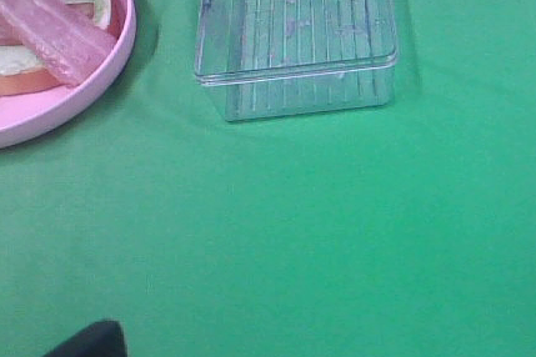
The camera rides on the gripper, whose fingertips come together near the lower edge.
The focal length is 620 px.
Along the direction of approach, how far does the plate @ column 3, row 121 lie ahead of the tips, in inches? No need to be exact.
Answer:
About 13 in
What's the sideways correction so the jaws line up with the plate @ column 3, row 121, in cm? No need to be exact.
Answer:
Left 24 cm
